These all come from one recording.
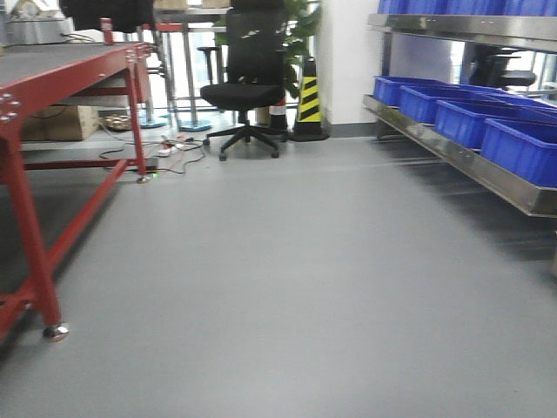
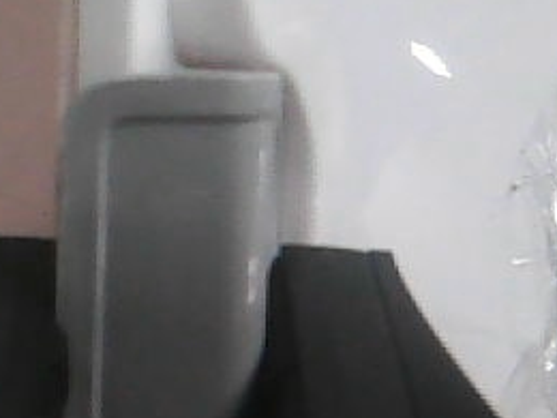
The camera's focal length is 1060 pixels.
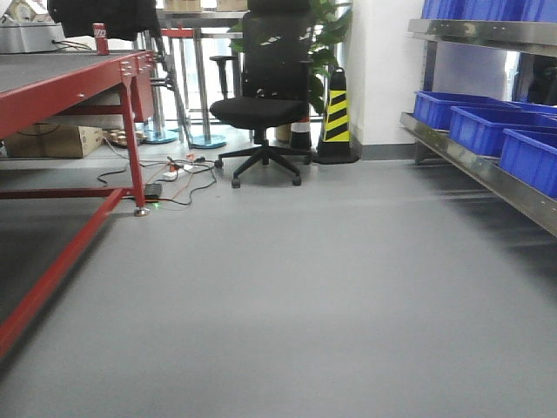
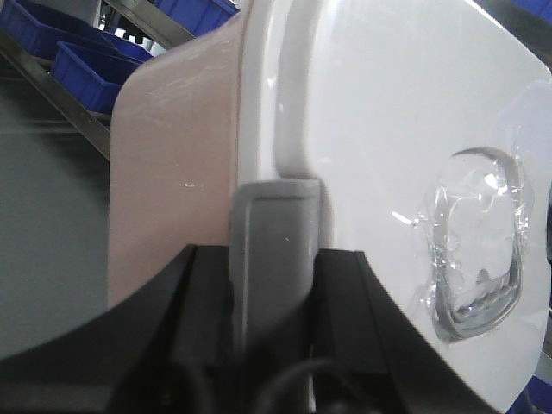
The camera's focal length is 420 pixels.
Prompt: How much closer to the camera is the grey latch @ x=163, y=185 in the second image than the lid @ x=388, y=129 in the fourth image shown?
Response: 2.2 inches

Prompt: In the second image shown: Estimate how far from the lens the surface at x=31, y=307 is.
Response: 4.0 inches

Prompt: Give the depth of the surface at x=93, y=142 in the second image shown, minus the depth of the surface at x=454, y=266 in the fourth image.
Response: -3.9 inches

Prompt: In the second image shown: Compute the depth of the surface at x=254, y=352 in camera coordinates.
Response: 4.1 inches

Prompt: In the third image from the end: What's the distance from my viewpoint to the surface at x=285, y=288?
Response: 4.1 inches

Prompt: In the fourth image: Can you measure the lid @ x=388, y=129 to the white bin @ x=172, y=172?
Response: 3.3 inches

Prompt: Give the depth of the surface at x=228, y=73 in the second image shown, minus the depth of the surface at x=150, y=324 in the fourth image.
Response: 1.6 inches

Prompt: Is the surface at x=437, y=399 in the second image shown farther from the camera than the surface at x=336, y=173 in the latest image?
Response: nope

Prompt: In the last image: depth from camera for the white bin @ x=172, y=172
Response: 6.2 inches

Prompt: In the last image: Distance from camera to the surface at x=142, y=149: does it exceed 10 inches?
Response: nope

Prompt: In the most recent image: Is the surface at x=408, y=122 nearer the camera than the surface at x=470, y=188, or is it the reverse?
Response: the surface at x=408, y=122

